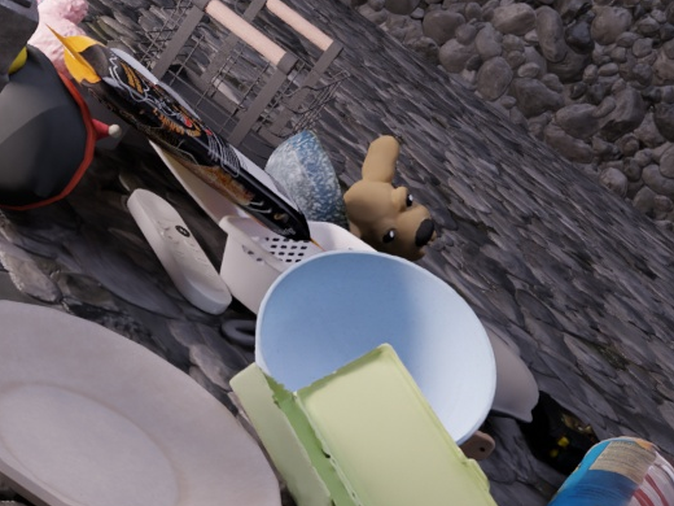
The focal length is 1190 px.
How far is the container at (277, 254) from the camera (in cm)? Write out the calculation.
Endpoints: (234, 299), (360, 240)
Actual size: about 10.2 cm
Apparent size = sqrt((360 - 234)^2 + (299 - 240)^2) = 139 px
Depth = focal length * actual size / apparent size = 1190 * 10.2 / 139 = 87.3 cm
